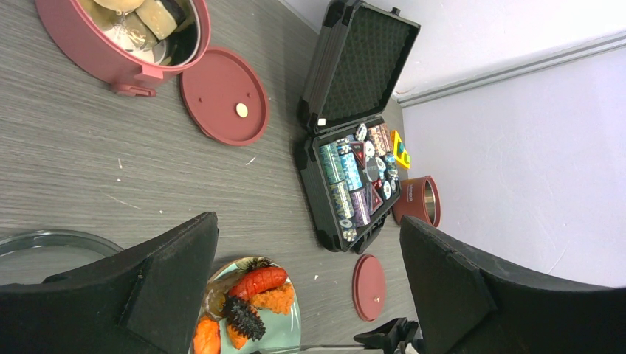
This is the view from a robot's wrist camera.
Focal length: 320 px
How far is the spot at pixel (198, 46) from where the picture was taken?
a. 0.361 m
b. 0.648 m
a
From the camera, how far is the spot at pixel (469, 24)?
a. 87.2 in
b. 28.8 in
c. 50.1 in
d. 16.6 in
b
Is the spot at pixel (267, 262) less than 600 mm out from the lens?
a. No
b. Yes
b
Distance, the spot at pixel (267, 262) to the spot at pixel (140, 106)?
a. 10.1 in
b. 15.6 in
a
